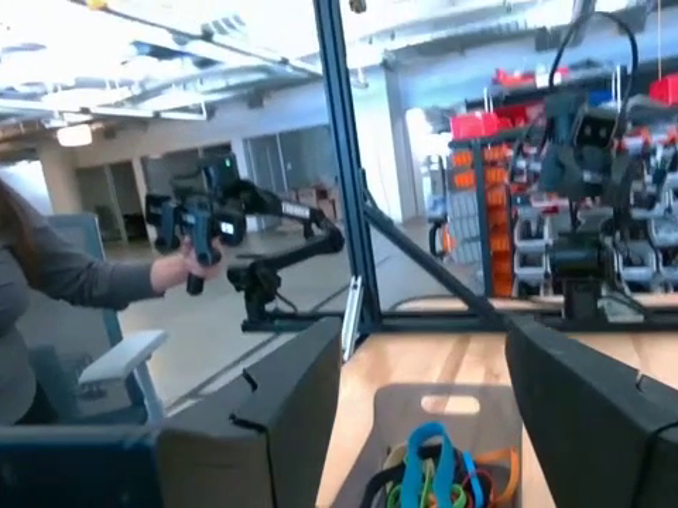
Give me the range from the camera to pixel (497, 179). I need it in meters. 2.49 meters.
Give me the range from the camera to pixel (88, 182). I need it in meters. 5.37 meters.
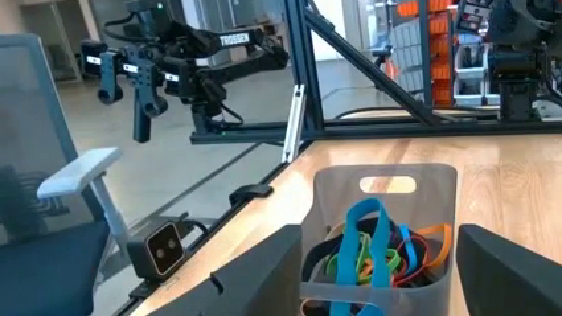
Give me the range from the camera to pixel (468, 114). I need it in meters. 0.74 meters.
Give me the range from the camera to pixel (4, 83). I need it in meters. 1.28 meters.
